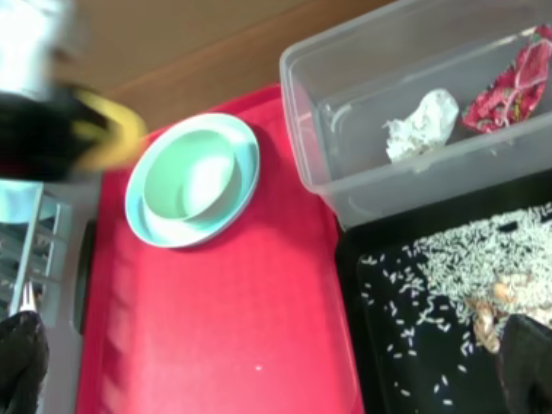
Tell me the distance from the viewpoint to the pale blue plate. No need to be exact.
~549 millimetres
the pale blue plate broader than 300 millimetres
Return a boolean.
False
